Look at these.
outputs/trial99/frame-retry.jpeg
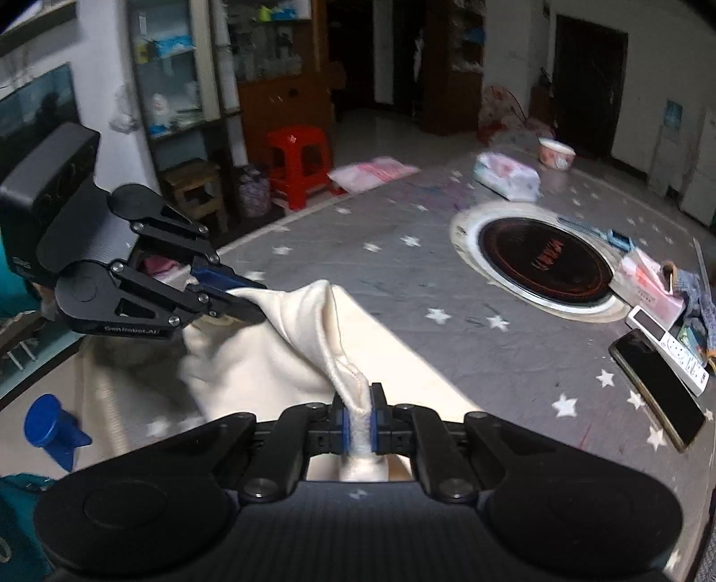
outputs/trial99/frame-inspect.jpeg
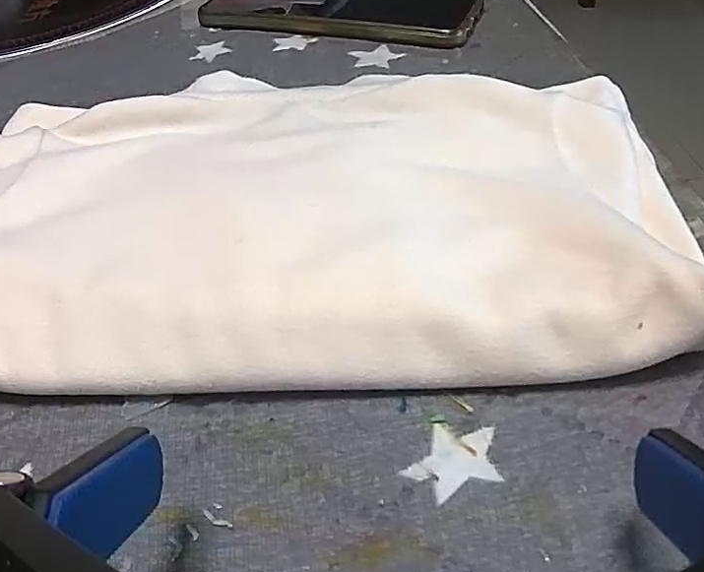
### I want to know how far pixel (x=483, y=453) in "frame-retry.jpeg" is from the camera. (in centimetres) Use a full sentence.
The camera's distance to pixel (x=483, y=453) in "frame-retry.jpeg" comes out to 7.1 cm.

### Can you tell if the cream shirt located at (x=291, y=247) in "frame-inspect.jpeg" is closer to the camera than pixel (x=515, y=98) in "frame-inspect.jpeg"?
Yes

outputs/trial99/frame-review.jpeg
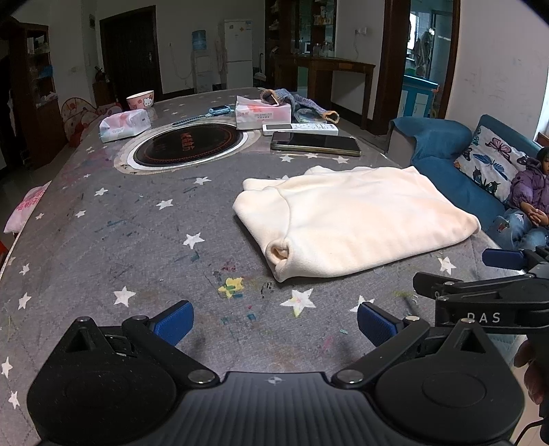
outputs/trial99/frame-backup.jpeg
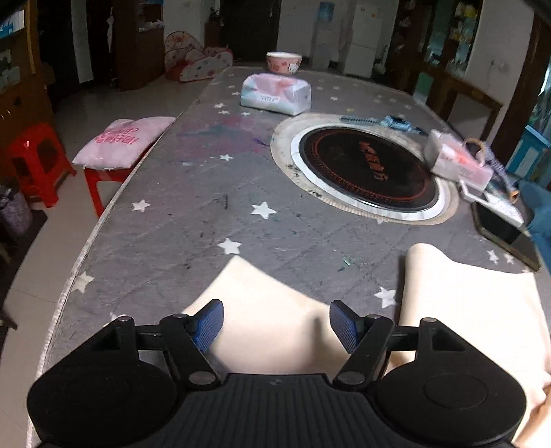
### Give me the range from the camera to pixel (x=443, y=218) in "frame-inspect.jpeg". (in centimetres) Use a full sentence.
Along the camera's viewing axis, pixel (x=443, y=218) in "frame-inspect.jpeg" is 22.3 cm out.

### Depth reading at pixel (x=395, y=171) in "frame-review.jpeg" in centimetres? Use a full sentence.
Seen from the camera, pixel (x=395, y=171) in "frame-review.jpeg" lies at a depth of 32.6 cm.

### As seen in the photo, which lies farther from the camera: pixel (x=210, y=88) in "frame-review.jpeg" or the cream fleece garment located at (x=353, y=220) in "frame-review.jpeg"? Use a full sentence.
Given pixel (x=210, y=88) in "frame-review.jpeg" and the cream fleece garment located at (x=353, y=220) in "frame-review.jpeg", the farther one from the lens is pixel (x=210, y=88) in "frame-review.jpeg".

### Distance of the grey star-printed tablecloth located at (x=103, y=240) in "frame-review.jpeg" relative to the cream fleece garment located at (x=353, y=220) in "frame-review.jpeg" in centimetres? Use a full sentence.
The estimated distance from the grey star-printed tablecloth located at (x=103, y=240) in "frame-review.jpeg" to the cream fleece garment located at (x=353, y=220) in "frame-review.jpeg" is 28.4 cm.

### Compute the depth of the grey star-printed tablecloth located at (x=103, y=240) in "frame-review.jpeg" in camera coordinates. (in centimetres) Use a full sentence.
From where the picture was taken, the grey star-printed tablecloth located at (x=103, y=240) in "frame-review.jpeg" is about 25.5 cm away.

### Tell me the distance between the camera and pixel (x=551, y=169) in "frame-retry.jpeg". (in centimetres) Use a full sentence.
From where the picture was taken, pixel (x=551, y=169) in "frame-retry.jpeg" is about 74.2 cm away.

